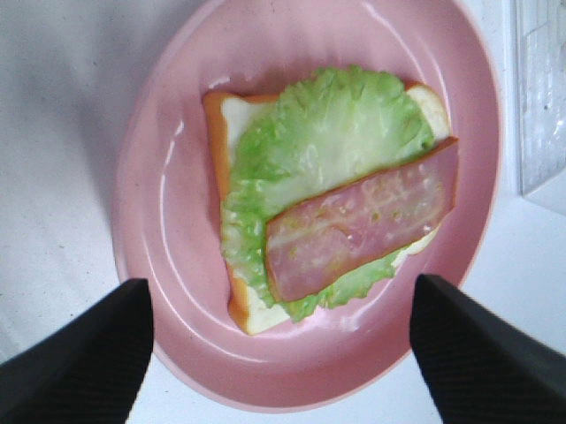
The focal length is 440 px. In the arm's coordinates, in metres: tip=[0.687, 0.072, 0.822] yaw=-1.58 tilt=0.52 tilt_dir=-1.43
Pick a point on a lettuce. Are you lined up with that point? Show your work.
Lettuce: pixel (326, 132)
Where the gripper would land: (181, 214)
Offset right in the image ≈ 0.057 m
Offset up in the image ≈ 0.037 m
Image right, in the arm's axes = (cos(yaw), sin(yaw)) = (cos(-1.58), sin(-1.58)) = (-0.009, -1.000)
Image up, in the arm's axes = (-sin(yaw), cos(yaw)) = (1.000, -0.009)
Move = offset right × image right + offset up × image up = 0.057 × (-0.009, -1.000) + 0.037 × (1.000, -0.009) = (0.036, -0.057) m
Goal = tip + move = (0.687, 0.072) + (0.036, -0.057) = (0.723, 0.015) m
Length of the move = √(0.036² + (-0.057)²) = 0.067 m
Lined up (within 0.02 m)? 0.067 ≥ 0.02, so no
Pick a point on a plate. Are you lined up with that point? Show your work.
Plate: pixel (167, 222)
Where the gripper would land: (181, 214)
Offset right in the image ≈ -0.006 m
Offset up in the image ≈ -0.003 m
Image right, in the arm's axes = (cos(yaw), sin(yaw)) = (cos(-1.58), sin(-1.58)) = (-0.009, -1.000)
Image up, in the arm's axes = (-sin(yaw), cos(yaw)) = (1.000, -0.009)
Move = offset right × image right + offset up × image up = -0.006 × (-0.009, -1.000) + (-0.003) × (1.000, -0.009) = (-0.003, 0.006) m
Goal = tip + move = (0.687, 0.072) + (-0.003, 0.006) = (0.684, 0.078) m
Length of the move = √((-0.003)² + 0.006²) = 0.007 m
Lined up (within 0.02 m)? 0.007 < 0.02, so yes
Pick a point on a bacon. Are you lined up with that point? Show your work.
Bacon: pixel (357, 222)
Where the gripper would land: (181, 214)
Offset right in the image ≈ 0.074 m
Offset up in the image ≈ -0.006 m
Image right, in the arm's axes = (cos(yaw), sin(yaw)) = (cos(-1.58), sin(-1.58)) = (-0.009, -1.000)
Image up, in the arm's axes = (-sin(yaw), cos(yaw)) = (1.000, -0.009)
Move = offset right × image right + offset up × image up = 0.074 × (-0.009, -1.000) + (-0.006) × (1.000, -0.009) = (-0.007, -0.074) m
Goal = tip + move = (0.687, 0.072) + (-0.007, -0.074) = (0.680, -0.002) m
Length of the move = √((-0.007)² + (-0.074)²) = 0.074 m
Lined up (within 0.02 m)? 0.074 ≥ 0.02, so no
